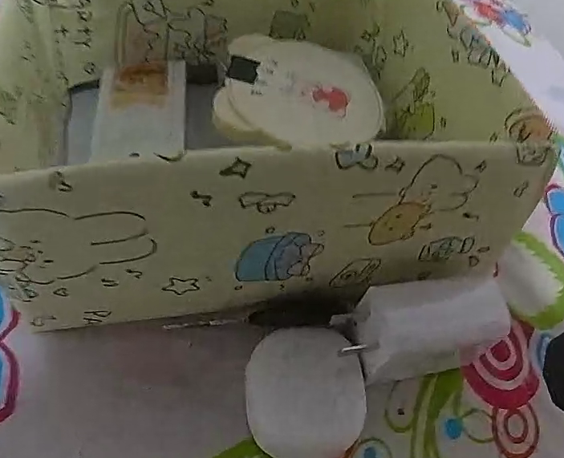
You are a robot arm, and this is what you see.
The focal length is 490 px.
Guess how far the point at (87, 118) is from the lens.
235 millimetres

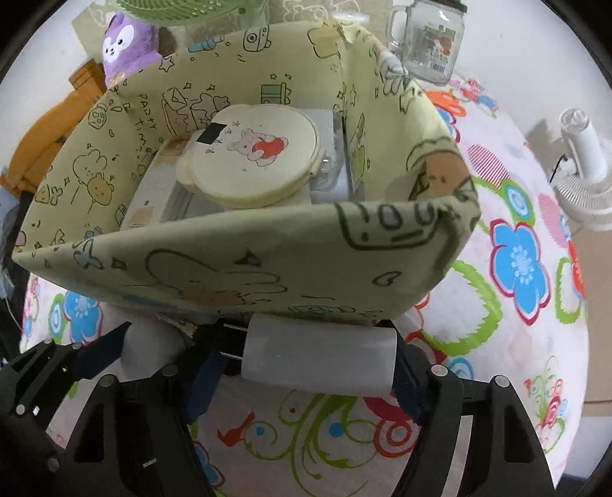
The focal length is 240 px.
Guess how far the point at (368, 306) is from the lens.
69 millimetres

